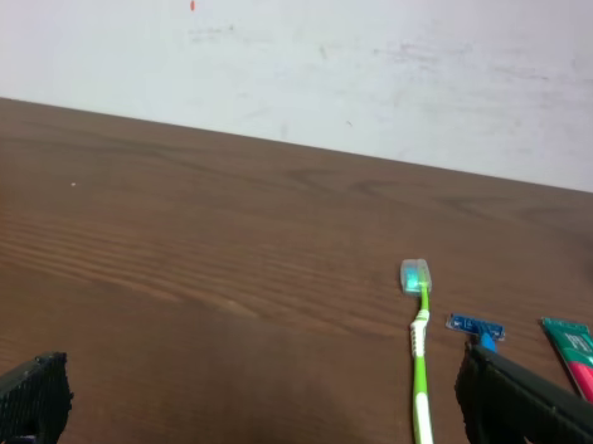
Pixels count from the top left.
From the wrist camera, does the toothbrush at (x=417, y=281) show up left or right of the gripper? right
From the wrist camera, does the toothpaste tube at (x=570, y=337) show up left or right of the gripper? right
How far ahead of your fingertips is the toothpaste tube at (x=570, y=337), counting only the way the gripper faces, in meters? about 0.175 meters
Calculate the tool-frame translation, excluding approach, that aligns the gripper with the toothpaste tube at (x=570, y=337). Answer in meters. right by 0.246 meters, then down by 0.145 meters
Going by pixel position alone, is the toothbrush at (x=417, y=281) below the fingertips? no
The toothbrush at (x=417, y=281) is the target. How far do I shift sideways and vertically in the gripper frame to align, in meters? right by 0.140 meters, then down by 0.127 meters
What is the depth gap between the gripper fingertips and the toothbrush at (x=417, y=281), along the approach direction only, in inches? about 9.0 inches
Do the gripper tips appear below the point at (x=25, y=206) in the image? yes
